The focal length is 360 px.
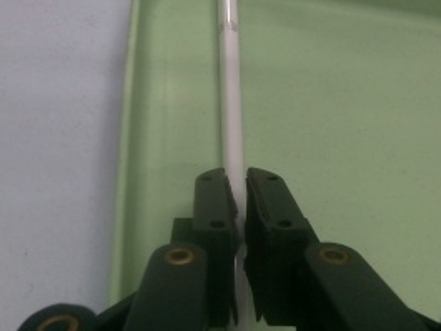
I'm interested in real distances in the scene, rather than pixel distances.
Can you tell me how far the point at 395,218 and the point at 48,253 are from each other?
0.12m

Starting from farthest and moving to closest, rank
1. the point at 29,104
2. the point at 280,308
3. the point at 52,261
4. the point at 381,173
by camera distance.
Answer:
the point at 381,173 > the point at 29,104 > the point at 52,261 > the point at 280,308

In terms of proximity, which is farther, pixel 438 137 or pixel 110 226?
pixel 438 137

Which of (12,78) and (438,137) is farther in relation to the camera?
(438,137)

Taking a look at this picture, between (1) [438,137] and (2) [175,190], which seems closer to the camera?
(2) [175,190]

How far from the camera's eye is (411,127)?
0.16 metres

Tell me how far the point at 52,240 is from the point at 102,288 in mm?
20

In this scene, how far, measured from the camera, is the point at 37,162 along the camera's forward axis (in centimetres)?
11.1

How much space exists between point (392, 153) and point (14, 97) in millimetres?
143

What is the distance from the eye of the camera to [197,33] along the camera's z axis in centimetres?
15.1

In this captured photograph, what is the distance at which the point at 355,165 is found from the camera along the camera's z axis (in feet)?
0.46

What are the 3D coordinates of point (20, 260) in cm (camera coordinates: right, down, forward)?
(-5.6, 2.7, 9.7)

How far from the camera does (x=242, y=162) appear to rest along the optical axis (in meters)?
0.12

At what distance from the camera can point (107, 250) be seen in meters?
0.10

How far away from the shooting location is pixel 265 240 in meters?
0.08

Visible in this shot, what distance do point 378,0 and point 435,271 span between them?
134mm

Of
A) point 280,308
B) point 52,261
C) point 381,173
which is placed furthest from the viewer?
point 381,173

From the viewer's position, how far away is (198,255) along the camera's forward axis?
71mm

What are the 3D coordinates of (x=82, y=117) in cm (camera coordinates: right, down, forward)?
(-4.8, -1.7, 12.3)

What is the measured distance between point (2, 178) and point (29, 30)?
62 mm

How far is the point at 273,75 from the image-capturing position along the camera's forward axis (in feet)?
0.50

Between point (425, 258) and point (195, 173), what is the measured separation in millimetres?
87

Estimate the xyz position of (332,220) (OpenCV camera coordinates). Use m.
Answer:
(0.039, 0.019, 0.127)
